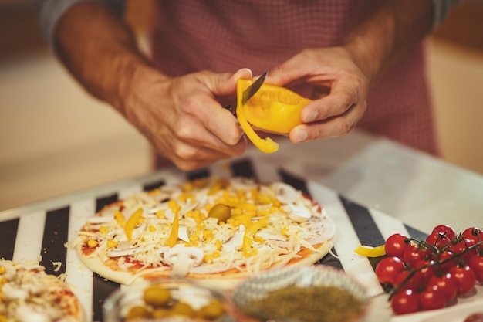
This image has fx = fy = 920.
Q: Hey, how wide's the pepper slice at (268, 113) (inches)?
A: 2.7 in
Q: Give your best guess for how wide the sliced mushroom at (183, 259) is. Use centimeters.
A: 4.0 cm
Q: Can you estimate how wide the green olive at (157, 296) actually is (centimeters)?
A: 1.8 cm
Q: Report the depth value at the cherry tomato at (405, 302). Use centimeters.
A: 84.0 cm
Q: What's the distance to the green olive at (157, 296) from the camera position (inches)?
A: 31.3 in
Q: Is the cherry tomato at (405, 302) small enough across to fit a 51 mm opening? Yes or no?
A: Yes
